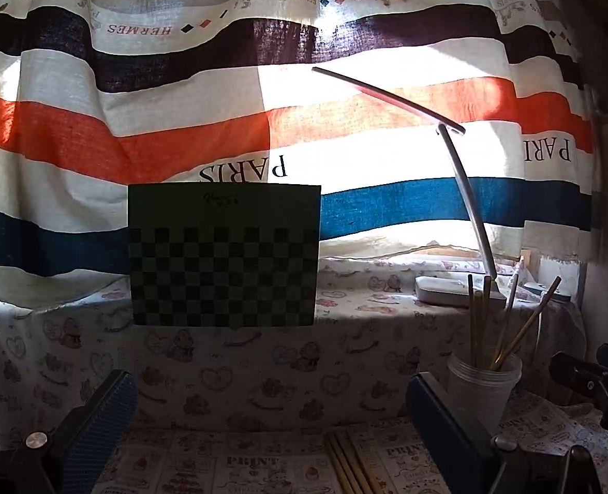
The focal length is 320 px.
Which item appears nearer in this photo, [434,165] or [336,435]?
[336,435]

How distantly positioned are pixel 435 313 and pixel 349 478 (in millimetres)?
213

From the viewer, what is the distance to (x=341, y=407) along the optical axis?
342 millimetres

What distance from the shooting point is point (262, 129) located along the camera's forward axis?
16.48 inches

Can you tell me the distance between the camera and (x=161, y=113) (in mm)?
306

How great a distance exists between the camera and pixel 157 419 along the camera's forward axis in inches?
11.63

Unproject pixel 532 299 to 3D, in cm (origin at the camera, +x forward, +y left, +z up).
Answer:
(42.1, -38.1, -7.2)

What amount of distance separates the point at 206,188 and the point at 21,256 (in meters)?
0.242

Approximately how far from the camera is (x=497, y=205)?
1.228ft

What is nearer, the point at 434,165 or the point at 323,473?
the point at 323,473

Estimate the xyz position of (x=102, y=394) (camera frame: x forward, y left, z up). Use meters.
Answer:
(0.076, 0.062, -0.045)

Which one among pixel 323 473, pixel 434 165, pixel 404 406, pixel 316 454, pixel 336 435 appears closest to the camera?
pixel 323 473

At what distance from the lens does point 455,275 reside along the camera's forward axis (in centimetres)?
48.5

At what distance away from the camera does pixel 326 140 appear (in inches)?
17.41

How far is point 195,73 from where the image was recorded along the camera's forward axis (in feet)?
1.000

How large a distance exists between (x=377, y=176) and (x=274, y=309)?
26.0cm

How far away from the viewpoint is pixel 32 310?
0.847 feet

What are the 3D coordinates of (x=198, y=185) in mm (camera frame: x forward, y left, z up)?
(260, 89, 54)

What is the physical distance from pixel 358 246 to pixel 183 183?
269 millimetres

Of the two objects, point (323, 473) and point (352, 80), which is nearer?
point (323, 473)

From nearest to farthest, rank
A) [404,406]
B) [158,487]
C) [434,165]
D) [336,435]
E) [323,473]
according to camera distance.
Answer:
[158,487] → [323,473] → [336,435] → [404,406] → [434,165]

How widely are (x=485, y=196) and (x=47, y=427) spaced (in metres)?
0.671

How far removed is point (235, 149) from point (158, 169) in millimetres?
112
